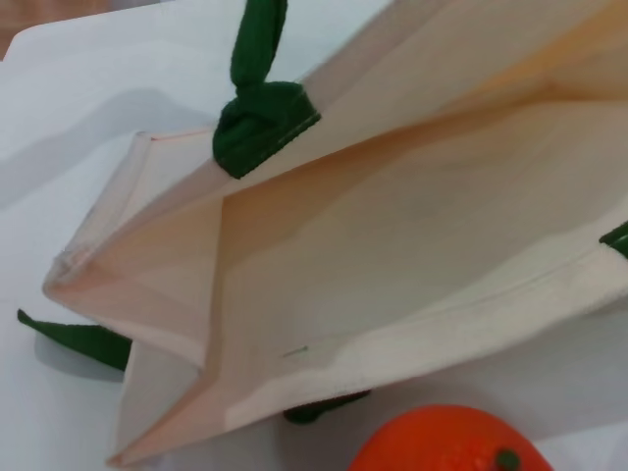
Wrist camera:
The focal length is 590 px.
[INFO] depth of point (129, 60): 23.0 inches
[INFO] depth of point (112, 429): 10.5 inches
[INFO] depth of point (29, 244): 14.8 inches
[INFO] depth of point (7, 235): 15.2 inches
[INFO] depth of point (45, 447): 10.5 inches
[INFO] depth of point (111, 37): 25.0 inches
